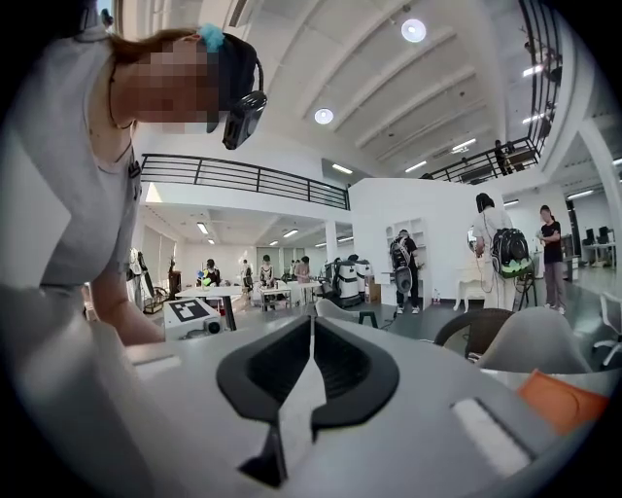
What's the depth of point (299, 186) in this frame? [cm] 407.7 centimeters.
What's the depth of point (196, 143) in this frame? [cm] 269.6 centimeters.
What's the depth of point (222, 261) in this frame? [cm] 617.5 centimeters.
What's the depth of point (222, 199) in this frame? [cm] 278.6 centimeters.
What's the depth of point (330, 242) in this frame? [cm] 414.3 centimeters.
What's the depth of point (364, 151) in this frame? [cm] 580.9 centimeters.
